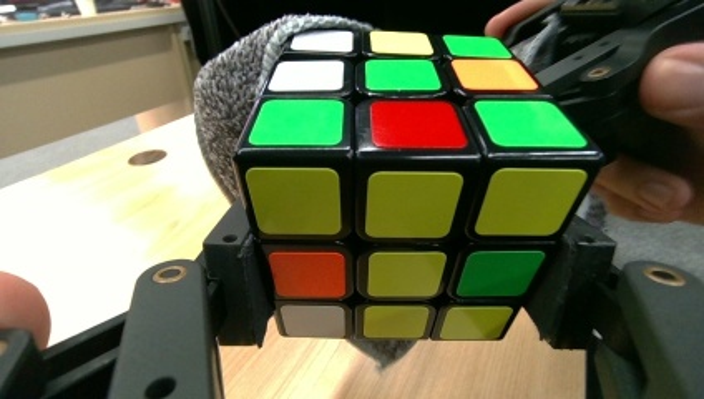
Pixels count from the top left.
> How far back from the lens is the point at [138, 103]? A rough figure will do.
161 cm
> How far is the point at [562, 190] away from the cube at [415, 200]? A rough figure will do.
3 cm
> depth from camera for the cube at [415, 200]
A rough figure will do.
7 cm
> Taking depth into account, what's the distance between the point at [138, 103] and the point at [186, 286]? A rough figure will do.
186 cm
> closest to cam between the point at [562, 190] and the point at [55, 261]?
the point at [562, 190]
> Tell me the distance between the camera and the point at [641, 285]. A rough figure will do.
6 cm
